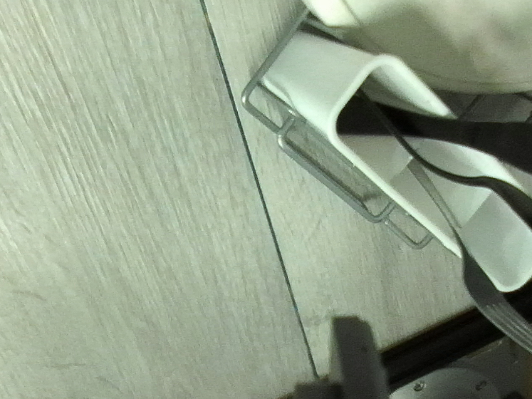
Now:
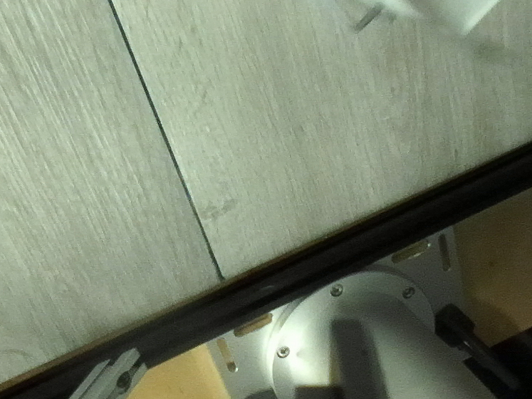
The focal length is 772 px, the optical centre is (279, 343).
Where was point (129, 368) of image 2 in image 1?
out of view
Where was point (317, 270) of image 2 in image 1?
[404, 369]
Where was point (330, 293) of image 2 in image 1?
[413, 388]
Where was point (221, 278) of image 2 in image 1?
[315, 376]
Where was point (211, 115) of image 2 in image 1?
[323, 239]
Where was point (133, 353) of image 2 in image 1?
out of view
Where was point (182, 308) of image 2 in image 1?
out of view
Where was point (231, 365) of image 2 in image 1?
out of view
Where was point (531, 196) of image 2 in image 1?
out of view
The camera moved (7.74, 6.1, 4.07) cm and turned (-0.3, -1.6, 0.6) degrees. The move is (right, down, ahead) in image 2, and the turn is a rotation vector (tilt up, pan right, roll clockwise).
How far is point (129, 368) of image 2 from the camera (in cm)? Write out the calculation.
Same point in image 1: out of view, so can't triangulate
Estimated depth ≈ 47.3 cm
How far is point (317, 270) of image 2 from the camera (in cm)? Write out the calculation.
Same point in image 1: (404, 369)
Lens distortion: small
With the camera's turn undone = (404, 369) rotated by (0.3, 1.6, -0.6) degrees = (426, 364)
Shift in x = 426 − 317 = 109 px
Pixels from centre = 426 − 279 = 147 px
Depth = (focal length × move right − pixels from centre × move ahead) ÷ shift = (772 × 7.74 − 147 × 4.07) ÷ 109 = (5975.28 − 598.29) ÷ 109 = 5376.99 ÷ 109 = 49.3 cm
